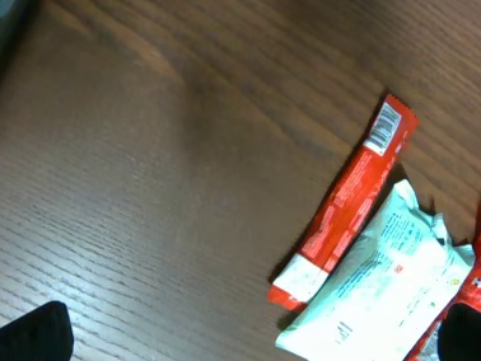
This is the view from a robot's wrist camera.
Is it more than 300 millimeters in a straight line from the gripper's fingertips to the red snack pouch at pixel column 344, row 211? Nope.
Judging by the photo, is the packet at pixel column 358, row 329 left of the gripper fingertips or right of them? Right.
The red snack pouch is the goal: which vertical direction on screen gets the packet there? Up.
